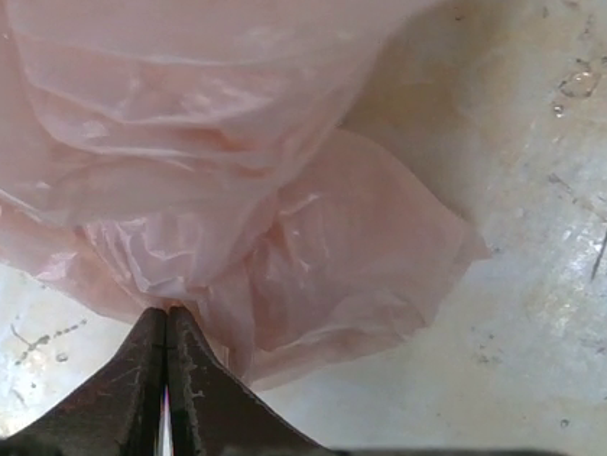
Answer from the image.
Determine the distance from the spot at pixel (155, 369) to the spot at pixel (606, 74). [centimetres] 9.9 centimeters or so.
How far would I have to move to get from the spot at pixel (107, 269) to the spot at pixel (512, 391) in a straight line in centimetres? I'd say 9.3 centimeters.
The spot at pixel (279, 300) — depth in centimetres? Estimated at 14.2 centimeters.
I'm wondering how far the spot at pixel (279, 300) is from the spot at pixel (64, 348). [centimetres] That's roughly 7.4 centimeters.
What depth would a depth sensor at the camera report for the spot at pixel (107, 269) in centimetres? Roughly 13.7 centimeters from the viewpoint.
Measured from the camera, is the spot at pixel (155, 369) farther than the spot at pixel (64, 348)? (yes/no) no
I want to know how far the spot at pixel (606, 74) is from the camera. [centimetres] 12.9 centimeters, roughly.
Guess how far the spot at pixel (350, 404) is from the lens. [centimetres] About 15.6 centimeters.
